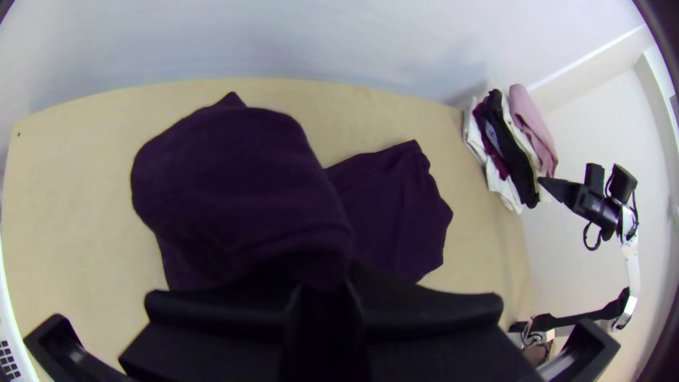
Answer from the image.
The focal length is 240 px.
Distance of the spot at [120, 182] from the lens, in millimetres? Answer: about 197 mm
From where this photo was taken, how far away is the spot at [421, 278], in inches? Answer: about 14 in
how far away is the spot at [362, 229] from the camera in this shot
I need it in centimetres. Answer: about 31 cm
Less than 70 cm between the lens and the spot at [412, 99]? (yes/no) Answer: yes
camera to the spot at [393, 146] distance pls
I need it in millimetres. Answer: about 370 mm
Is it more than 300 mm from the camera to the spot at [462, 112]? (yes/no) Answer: yes
